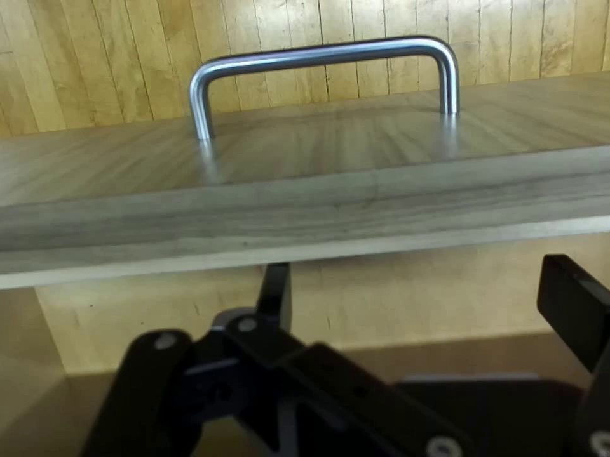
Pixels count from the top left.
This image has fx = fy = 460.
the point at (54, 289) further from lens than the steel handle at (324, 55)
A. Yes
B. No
A

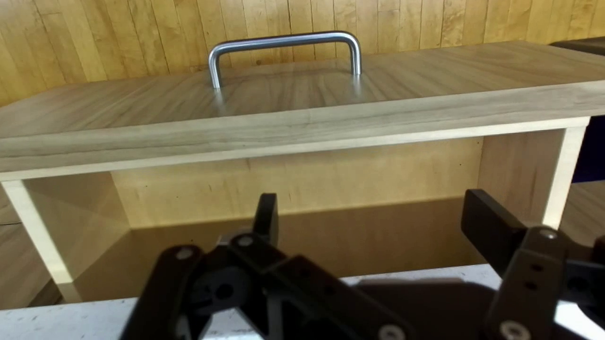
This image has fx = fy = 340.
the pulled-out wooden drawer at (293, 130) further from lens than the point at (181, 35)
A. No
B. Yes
A

